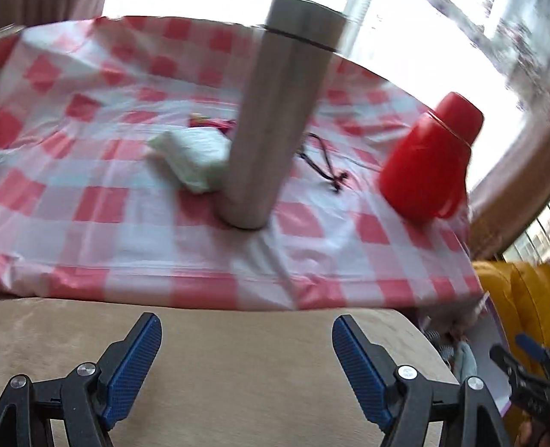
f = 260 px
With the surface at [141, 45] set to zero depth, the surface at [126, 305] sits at -27.3 centimetres.
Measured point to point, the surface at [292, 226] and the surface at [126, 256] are 18.1 centimetres apart.
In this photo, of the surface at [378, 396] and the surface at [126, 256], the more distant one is the surface at [126, 256].
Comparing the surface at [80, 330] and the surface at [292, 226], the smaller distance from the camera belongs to the surface at [80, 330].
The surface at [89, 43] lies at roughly 34.2 centimetres from the camera.
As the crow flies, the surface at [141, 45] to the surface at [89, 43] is 13.2 centimetres.
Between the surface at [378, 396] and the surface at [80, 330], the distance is 18.6 centimetres.
